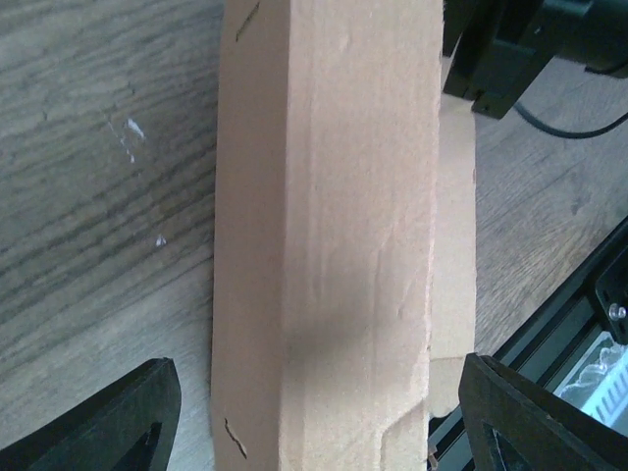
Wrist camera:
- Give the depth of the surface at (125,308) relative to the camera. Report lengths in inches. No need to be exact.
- 8 inches
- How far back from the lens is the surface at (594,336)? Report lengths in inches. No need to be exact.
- 13 inches
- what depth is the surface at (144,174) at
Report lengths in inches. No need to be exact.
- 8 inches
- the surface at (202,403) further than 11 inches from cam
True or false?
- False
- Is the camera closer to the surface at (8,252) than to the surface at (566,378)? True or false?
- True
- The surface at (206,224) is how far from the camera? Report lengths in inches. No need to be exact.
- 9 inches
